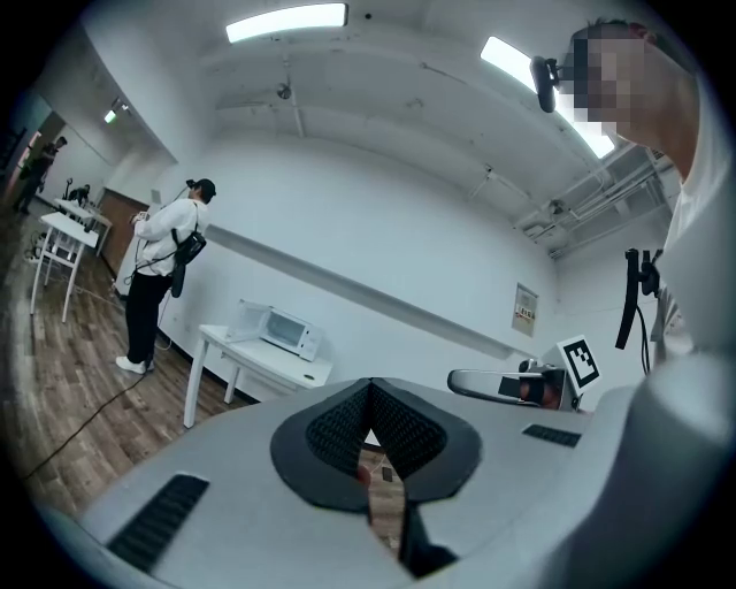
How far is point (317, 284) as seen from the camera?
1.630m

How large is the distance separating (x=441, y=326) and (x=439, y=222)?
1110mm

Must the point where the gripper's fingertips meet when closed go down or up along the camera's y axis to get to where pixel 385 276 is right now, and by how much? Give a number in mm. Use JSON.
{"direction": "up", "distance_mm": 204}

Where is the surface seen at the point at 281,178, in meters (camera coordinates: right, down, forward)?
(-1.008, -1.309, 1.645)

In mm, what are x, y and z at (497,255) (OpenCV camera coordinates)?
(1510, -443, 1761)

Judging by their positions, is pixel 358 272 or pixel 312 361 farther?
pixel 358 272

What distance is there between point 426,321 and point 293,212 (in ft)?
5.674

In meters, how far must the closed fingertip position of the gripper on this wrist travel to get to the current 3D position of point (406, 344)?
1.601

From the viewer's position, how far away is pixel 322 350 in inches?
60.01

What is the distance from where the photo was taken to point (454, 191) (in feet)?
6.111

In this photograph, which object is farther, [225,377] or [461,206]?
[461,206]

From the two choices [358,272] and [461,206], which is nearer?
[358,272]

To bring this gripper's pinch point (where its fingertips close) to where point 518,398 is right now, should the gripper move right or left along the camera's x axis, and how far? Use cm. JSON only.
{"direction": "right", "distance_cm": 15.3}

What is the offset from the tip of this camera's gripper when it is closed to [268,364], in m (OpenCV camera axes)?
(-0.543, 0.322, 0.696)

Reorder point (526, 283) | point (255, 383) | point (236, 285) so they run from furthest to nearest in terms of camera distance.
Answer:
point (526, 283) > point (236, 285) > point (255, 383)

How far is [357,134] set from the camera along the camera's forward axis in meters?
1.659

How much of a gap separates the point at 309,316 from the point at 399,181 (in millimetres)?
1785

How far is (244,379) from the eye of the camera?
4.428ft

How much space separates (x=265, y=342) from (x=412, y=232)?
162.8cm

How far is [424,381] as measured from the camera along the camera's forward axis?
156.1cm

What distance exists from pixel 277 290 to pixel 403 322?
4.139ft

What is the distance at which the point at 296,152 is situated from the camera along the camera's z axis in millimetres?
1740

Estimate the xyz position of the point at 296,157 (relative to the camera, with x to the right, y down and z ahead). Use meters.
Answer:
(-0.907, -1.688, 1.725)

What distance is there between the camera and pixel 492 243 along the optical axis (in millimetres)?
1787

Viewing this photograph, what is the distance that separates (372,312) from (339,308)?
30.6cm

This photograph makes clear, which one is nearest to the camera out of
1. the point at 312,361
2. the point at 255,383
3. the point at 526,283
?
the point at 312,361

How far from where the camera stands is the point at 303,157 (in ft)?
5.690
